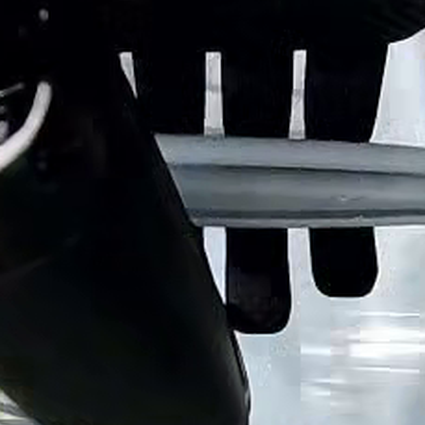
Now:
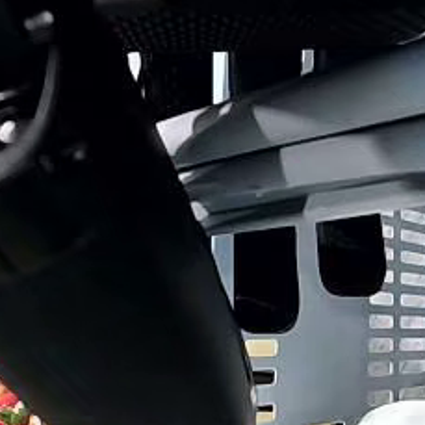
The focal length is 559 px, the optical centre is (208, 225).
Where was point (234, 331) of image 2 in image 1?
on the gripper
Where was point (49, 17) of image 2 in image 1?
on the gripper
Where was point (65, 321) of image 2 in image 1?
on the gripper
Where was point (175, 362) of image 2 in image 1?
on the gripper
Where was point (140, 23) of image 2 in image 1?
on the gripper
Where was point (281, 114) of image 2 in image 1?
moved
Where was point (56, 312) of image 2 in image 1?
on the gripper
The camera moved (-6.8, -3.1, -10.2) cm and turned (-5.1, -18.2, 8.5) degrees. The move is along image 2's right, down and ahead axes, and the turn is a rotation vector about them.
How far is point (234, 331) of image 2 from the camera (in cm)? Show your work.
In image 1: it moves with the camera, so can't triangulate
Depth by eye ≈ 7.9 cm
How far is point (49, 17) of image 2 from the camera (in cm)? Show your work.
In image 1: it moves with the camera, so can't triangulate
Depth by eye ≈ 5.2 cm
